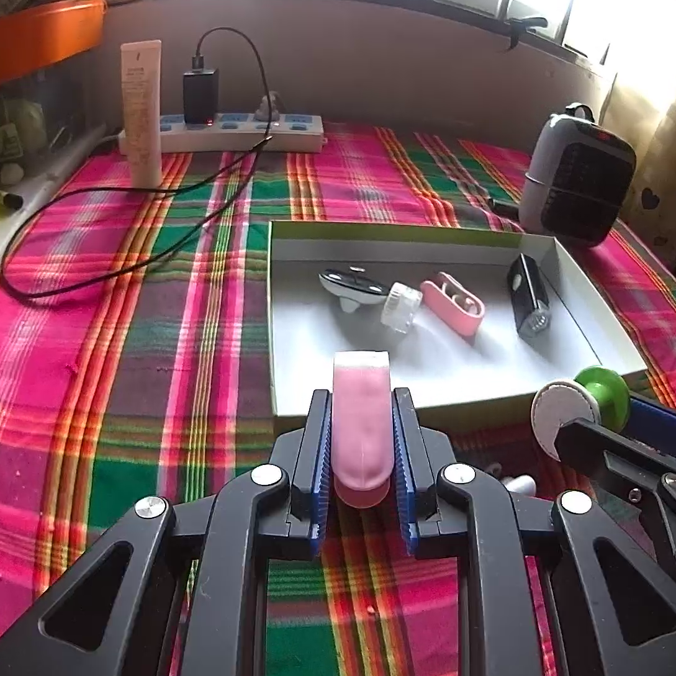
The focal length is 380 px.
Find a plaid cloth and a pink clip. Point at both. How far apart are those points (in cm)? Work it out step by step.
Plaid cloth: pixel (143, 346), depth: about 20.1 cm
Pink clip: pixel (454, 303), depth: about 24.3 cm
Difference across the image: about 19.2 cm
Depth difference = 24.3 - 20.1 = 4.2 cm
Distance = sqrt(difference across the image^2 + depth difference^2) = sqrt(19.2^2 + 4.2^2) = 19.7 cm
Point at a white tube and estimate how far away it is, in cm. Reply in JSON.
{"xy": [143, 110], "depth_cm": 27.1}
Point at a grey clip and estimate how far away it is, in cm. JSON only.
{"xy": [351, 285], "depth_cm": 23.0}
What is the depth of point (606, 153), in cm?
29.4
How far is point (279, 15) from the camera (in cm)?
43.2
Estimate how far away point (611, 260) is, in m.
0.38
